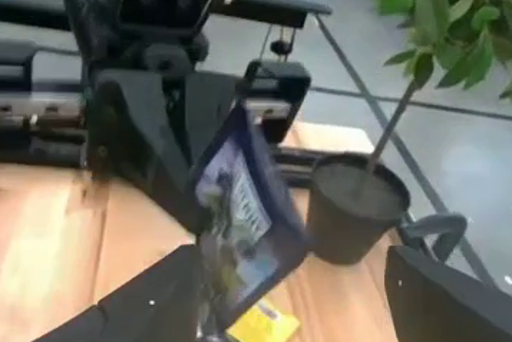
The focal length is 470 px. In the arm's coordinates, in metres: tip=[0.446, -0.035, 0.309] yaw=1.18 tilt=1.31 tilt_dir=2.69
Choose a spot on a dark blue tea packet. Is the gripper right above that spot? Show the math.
Dark blue tea packet: pixel (253, 240)
Going straight down, the gripper lands: below the image
Offset right in the image: about -0.005 m
Offset up in the image: about 0.038 m
Image right, in the arm's axes = (cos(yaw), sin(yaw)) = (cos(1.18), sin(1.18)) = (0.381, 0.925)
Image up, in the arm's axes = (-sin(yaw), cos(yaw)) = (-0.925, 0.381)
Move = offset right * image right + offset up * image up = -0.005 * (0.381, 0.925) + 0.038 * (-0.925, 0.381) = (-0.037, 0.010) m
Goal = tip + move = (0.446, -0.035) + (-0.037, 0.010) = (0.409, -0.025) m
Distance to move = sqrt((-0.037)^2 + 0.010^2) = 0.038 m
Lined up (within 0.02 m)? 0.038 >= 0.02, so no
